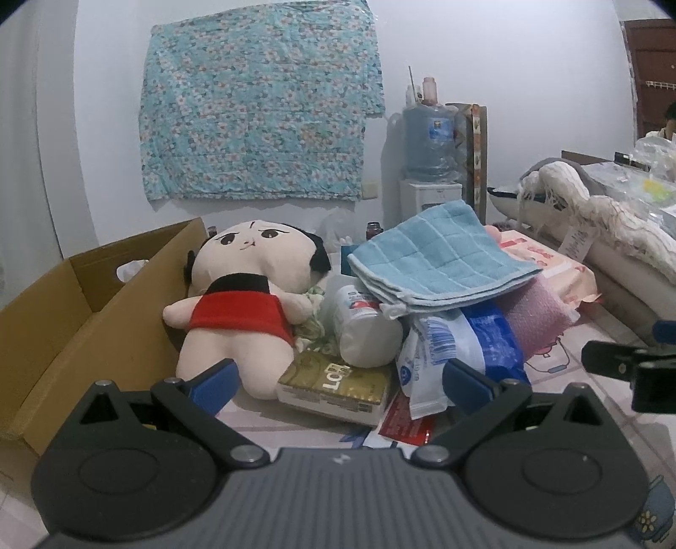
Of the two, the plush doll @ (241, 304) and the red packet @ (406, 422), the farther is the plush doll.
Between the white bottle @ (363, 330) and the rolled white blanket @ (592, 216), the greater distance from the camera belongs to the rolled white blanket.
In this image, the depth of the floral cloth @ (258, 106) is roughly 1432 mm.
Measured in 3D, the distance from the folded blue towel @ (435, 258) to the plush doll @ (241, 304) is 185 mm.
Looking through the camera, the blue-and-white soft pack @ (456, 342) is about 202 mm away.
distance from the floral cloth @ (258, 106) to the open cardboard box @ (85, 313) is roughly 1415 mm
